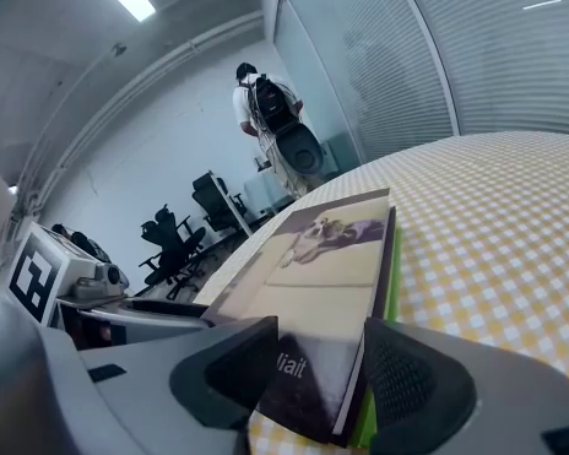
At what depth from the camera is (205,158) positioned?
2.731 m

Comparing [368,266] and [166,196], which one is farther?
[166,196]

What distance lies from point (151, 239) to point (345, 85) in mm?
2956

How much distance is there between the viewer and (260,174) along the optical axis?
235.1cm

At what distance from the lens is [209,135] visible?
2.620 m

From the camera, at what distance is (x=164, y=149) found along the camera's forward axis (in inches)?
103.28

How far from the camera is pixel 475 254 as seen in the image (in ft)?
0.407

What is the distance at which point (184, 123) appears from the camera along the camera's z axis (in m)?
2.523

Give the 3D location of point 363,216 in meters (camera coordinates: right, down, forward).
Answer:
(0.078, -0.011, 0.172)

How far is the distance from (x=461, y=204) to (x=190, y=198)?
10.724ft

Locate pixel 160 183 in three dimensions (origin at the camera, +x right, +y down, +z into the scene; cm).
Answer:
(-203.4, -70.3, 278.7)

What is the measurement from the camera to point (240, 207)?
8.816 ft

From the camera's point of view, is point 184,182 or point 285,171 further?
point 184,182

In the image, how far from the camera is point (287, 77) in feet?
7.334

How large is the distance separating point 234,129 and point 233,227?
146.4 cm

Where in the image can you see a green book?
[363, 421]

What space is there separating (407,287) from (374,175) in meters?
0.375

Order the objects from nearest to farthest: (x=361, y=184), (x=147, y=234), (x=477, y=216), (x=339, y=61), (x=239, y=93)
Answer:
(x=477, y=216) < (x=361, y=184) < (x=339, y=61) < (x=239, y=93) < (x=147, y=234)
